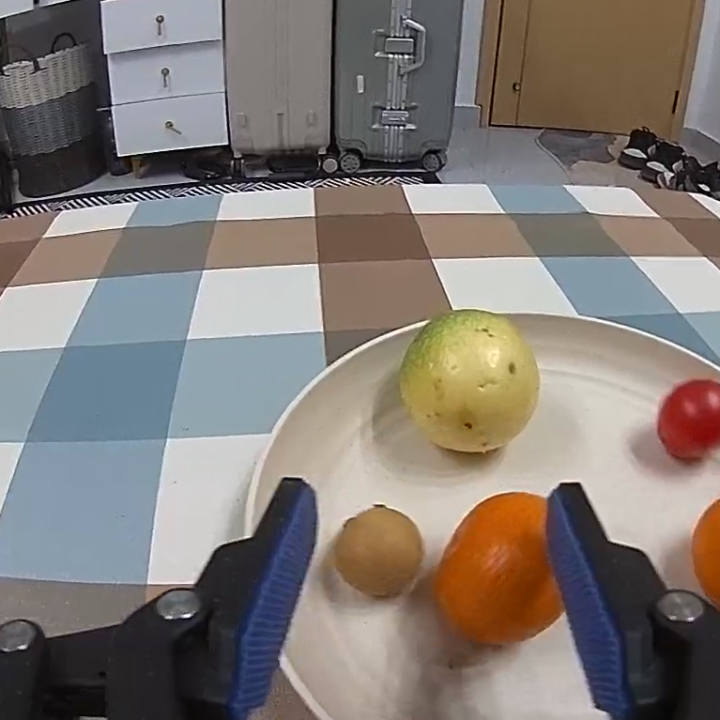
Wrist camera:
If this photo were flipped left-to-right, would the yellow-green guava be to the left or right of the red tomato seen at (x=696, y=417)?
right
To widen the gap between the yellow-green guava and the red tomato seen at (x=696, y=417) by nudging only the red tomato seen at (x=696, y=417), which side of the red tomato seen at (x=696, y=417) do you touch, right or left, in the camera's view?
left
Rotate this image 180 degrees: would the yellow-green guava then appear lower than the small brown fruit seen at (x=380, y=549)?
yes
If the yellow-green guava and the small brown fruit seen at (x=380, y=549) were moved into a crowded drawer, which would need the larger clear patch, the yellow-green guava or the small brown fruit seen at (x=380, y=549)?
the yellow-green guava
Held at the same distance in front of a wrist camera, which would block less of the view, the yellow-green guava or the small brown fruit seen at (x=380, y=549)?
the small brown fruit
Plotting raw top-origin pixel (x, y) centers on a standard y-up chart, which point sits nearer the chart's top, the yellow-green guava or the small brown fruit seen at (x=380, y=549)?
the small brown fruit
